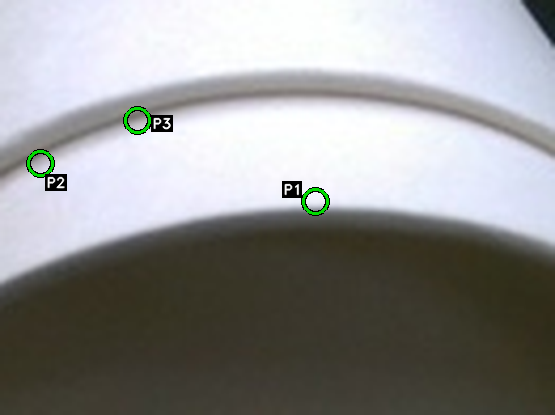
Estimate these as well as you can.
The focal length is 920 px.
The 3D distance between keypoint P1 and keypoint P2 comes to 0.8 inches.
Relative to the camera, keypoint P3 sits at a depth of 2.4 inches.
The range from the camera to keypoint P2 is 2.4 inches.
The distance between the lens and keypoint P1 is 2.1 inches.
